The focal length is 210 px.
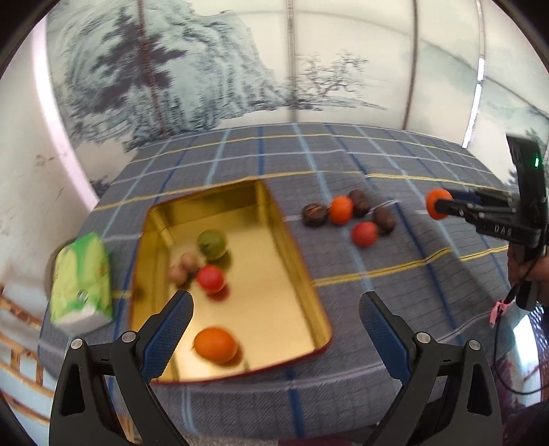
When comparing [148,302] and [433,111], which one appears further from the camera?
[433,111]

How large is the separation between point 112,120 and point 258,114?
0.587 m

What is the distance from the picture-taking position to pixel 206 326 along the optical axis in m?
0.201

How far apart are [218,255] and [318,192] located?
0.654ft

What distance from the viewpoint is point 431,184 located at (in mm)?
370

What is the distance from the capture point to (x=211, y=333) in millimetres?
165

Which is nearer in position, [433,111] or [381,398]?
[381,398]

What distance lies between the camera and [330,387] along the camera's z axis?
15.2 cm

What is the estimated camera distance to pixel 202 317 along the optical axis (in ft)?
0.680

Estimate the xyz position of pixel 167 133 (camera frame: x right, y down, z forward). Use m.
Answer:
(-0.412, -0.374, 0.665)

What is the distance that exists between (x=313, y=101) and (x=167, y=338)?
0.821 meters

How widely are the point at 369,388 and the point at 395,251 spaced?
0.182 metres

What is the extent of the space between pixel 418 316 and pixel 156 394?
29.9 cm

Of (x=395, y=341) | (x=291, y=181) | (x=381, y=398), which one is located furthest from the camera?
(x=291, y=181)

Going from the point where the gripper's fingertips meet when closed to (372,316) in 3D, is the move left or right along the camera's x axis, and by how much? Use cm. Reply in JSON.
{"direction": "right", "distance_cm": 4.7}

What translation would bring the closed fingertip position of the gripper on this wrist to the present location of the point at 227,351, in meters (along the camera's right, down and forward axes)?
(-0.041, 0.070, 0.029)

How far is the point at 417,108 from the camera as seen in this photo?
0.639 meters

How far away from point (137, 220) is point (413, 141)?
0.794 meters

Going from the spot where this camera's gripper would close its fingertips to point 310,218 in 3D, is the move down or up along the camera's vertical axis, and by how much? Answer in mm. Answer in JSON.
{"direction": "up", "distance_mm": 54}

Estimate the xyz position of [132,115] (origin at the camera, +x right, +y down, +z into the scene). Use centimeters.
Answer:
(-53.7, -43.9, 56.5)

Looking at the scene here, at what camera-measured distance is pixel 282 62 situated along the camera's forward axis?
0.553 m

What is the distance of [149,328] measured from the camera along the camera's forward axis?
6.9 cm

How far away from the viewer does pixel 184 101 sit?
0.593 m

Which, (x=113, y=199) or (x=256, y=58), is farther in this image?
(x=256, y=58)

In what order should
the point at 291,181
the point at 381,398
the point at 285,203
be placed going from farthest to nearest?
1. the point at 291,181
2. the point at 285,203
3. the point at 381,398

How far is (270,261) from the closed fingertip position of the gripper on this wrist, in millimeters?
127

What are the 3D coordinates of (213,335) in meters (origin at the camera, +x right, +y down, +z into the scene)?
(-0.054, 0.091, 0.163)
